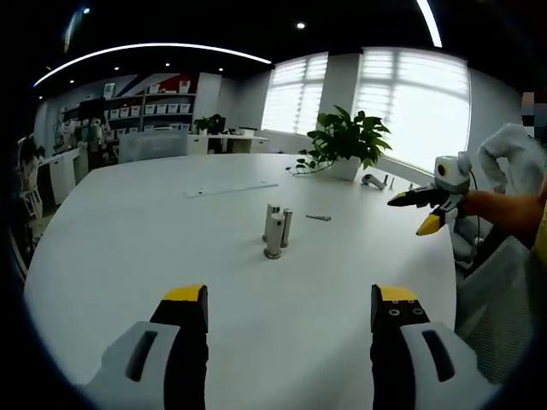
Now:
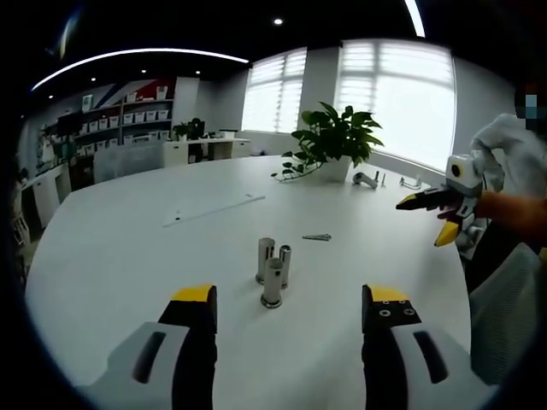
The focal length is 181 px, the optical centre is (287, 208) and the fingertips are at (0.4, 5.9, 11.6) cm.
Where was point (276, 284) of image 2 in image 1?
[277, 234]
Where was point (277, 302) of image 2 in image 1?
[277, 254]
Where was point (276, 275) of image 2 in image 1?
[277, 225]
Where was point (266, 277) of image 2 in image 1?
[269, 231]
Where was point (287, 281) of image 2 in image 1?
[287, 242]
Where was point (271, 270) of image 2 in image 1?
[274, 220]
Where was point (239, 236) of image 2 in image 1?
[249, 213]
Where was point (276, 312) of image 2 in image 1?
[275, 262]
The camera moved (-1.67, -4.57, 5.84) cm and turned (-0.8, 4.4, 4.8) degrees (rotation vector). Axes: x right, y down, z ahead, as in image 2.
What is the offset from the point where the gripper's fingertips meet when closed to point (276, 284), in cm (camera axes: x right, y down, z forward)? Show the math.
In image 1: (277, 234)
Lens distortion: too large to triangulate
Estimated depth ≈ 17.9 cm
Right of the camera ≈ -1.1 cm
Down from the camera ≈ 8.1 cm
From the fingertips = (right, down, depth) − fingertips = (-1.1, 8.1, 17.9) − (0.4, 5.9, 11.6) = (-1.5, 2.2, 6.3) cm
Is that point where the fingertips would close? no
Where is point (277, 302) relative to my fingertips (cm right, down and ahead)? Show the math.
In image 1: (277, 254)
Lens distortion: too large to triangulate
Estimated depth ≈ 19.4 cm
Right of the camera ≈ -1.2 cm
Down from the camera ≈ 11.3 cm
From the fingertips = (right, down, depth) − fingertips = (-1.2, 11.3, 19.4) − (0.4, 5.9, 11.6) = (-1.6, 5.4, 7.8) cm
Is that point where the fingertips would close? no
